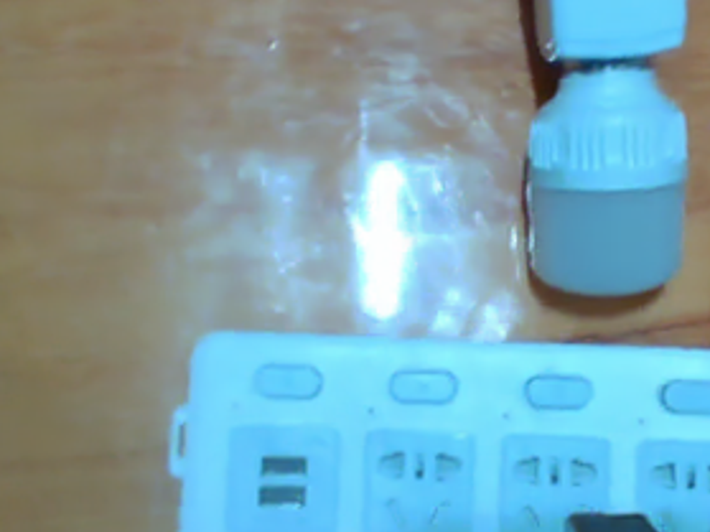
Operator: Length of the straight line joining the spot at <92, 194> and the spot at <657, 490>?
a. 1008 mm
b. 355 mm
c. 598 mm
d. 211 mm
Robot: d. 211 mm
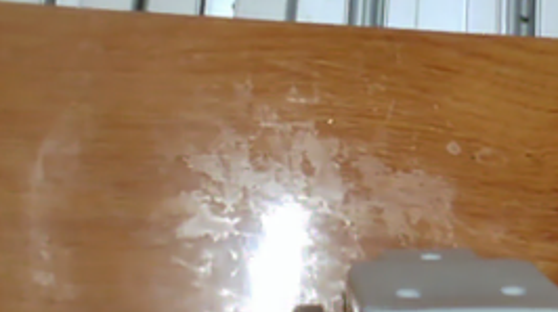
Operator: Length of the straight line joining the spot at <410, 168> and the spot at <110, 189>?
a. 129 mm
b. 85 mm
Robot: b. 85 mm
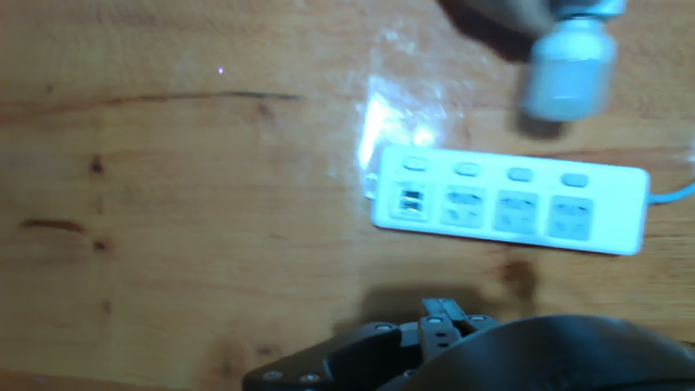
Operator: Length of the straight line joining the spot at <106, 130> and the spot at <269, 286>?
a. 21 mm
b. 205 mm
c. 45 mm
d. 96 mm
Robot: b. 205 mm
